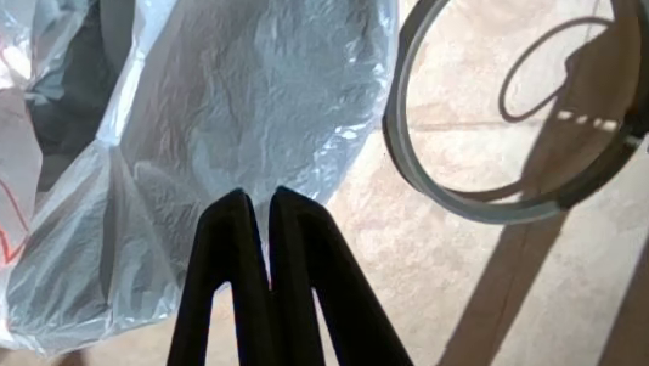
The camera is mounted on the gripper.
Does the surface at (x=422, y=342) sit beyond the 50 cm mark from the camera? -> Yes.
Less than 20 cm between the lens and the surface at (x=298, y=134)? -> No.
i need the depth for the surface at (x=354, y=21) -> 34.1 cm.
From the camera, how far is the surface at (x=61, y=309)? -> 33.3 cm.
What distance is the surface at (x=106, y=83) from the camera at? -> 42.0 cm.
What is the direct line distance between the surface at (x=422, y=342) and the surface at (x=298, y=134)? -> 54.2 cm.
